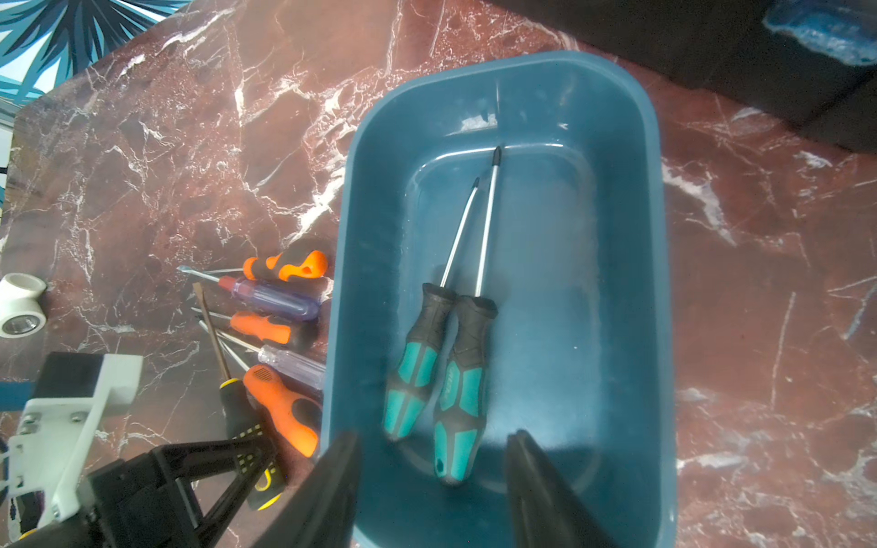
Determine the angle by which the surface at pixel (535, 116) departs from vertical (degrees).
6
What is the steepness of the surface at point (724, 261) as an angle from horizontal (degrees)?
0
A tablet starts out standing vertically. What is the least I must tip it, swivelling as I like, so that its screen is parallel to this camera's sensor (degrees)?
71
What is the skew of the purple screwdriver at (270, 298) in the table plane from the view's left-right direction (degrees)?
14
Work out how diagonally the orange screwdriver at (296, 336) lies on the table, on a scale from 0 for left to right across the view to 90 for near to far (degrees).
10
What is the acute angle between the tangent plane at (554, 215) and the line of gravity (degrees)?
89
